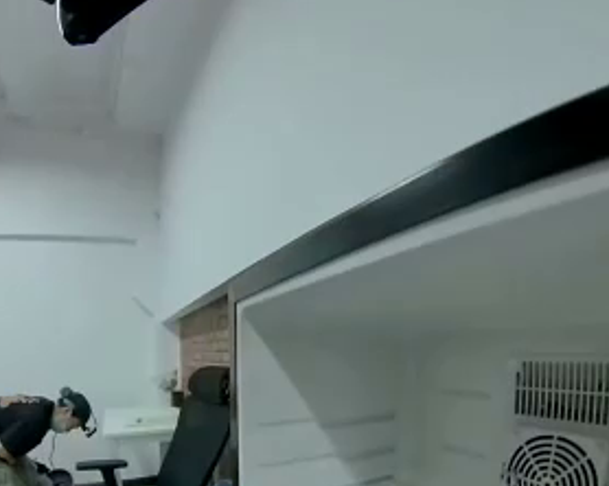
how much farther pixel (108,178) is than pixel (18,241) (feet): 1.7
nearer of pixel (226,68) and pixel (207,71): pixel (226,68)
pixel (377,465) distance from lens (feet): 1.0
